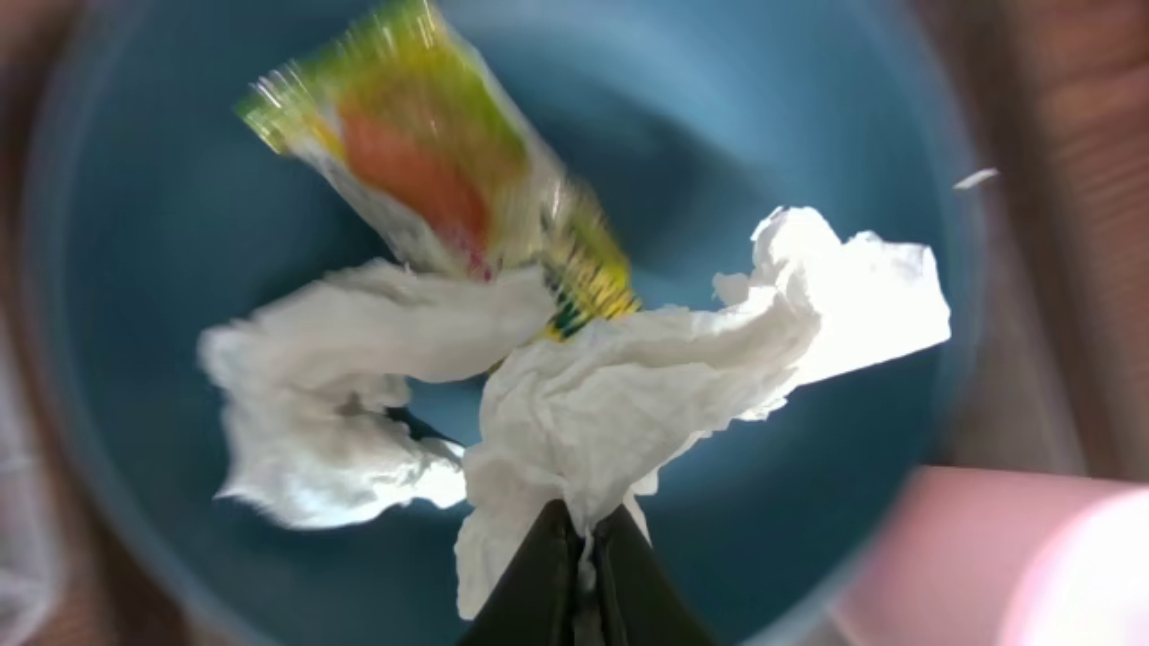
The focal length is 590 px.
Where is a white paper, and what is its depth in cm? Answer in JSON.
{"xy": [313, 365], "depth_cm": 11.5}
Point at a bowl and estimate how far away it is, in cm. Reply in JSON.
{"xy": [727, 108], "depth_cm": 15.9}
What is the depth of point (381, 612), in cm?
13.7
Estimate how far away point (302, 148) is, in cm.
13.3
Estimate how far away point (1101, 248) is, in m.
0.20
